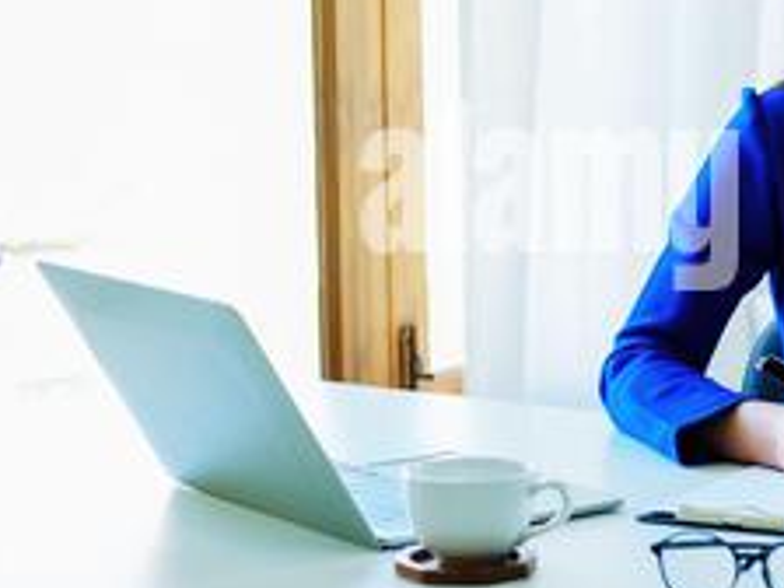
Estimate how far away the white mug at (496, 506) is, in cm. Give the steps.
Edge pixels: (405, 499), (570, 499)
Physical size ≈ 10.7 cm
Size in pixels = 570 − 405 = 165 px
Focal length ≈ 1810 px
Depth = focal length × physical size ÷ size in pixels = 1810 × 10.7 ÷ 165 = 117.4 cm
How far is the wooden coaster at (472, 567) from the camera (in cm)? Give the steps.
Edge pixels: (394, 566), (535, 568)
Physical size ≈ 9.1 cm
Size in pixels = √((535 − 394)² + (568 − 566)²) = 141 px
Depth = focal length × physical size ÷ size in pixels = 1810 × 9.1 ÷ 141 = 116.8 cm
